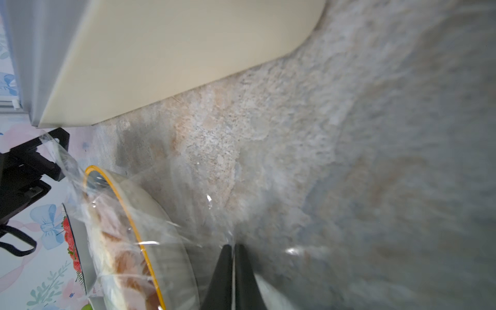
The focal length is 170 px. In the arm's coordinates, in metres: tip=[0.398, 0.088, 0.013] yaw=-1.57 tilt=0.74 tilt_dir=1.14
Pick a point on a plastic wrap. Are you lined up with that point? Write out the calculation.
Plastic wrap: at (142, 249)
Where the gripper would land if lowered straight down: (242, 251)
Offset right in the image: about -0.050 m
Offset up in the image: about -0.004 m
Image right, in the arm's axes = (cos(yaw), sin(yaw)) = (cos(-1.57), sin(-1.57)) = (0.001, -1.000)
Image up, in the arm's axes = (-sin(yaw), cos(yaw)) = (1.000, 0.001)
Move = offset right * image right + offset up * image up = -0.050 * (0.001, -1.000) + (-0.004) * (1.000, 0.001) = (-0.004, 0.050) m
Goal = tip + move = (0.398, 0.088) + (-0.004, 0.050) = (0.394, 0.138) m
Length of the move = sqrt((-0.004)^2 + 0.050^2) = 0.050 m
Lined up (within 0.02 m)? 0.050 >= 0.02, so no
